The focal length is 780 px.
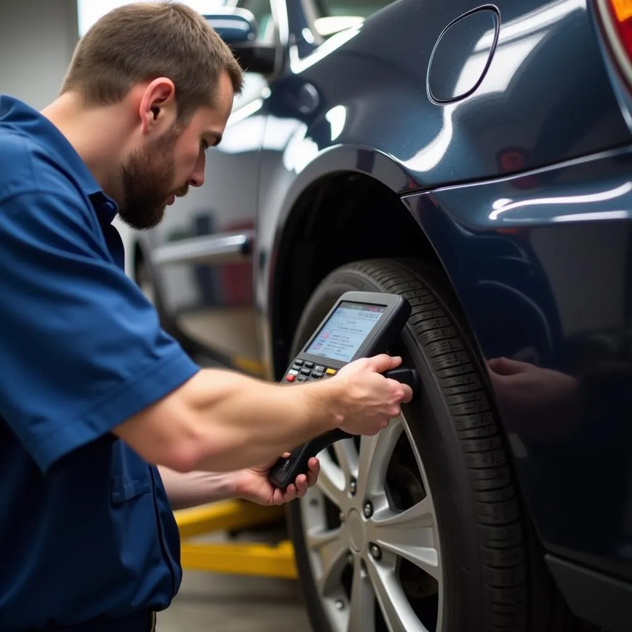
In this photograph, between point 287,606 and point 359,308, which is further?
point 287,606

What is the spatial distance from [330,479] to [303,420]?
1.69ft

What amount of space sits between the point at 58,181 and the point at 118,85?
189 millimetres

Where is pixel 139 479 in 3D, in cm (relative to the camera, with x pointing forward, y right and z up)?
(90, -20, -19)

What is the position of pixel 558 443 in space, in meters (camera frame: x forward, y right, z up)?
(0.78, 0.24, -0.13)

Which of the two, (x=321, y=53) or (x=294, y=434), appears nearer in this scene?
(x=294, y=434)

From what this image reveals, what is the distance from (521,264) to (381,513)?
0.46 m

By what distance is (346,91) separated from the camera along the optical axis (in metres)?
1.16

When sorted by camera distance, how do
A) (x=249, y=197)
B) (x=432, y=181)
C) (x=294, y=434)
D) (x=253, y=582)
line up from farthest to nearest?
(x=253, y=582) → (x=249, y=197) → (x=432, y=181) → (x=294, y=434)

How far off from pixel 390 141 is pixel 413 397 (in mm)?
325

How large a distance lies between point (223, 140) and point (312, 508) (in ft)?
2.93

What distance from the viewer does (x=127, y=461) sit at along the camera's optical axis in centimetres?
89

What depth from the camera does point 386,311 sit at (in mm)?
971

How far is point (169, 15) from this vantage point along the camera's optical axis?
894 mm

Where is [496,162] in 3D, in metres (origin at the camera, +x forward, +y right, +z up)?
(0.84, 0.19, 0.16)

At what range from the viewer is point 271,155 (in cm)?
146

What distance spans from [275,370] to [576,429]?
0.80m

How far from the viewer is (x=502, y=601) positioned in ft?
2.90

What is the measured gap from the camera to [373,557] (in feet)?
3.67

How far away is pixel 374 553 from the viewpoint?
1.12m

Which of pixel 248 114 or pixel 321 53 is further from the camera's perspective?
pixel 248 114

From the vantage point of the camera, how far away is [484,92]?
0.85 meters

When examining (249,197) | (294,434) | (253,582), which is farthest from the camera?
(253,582)
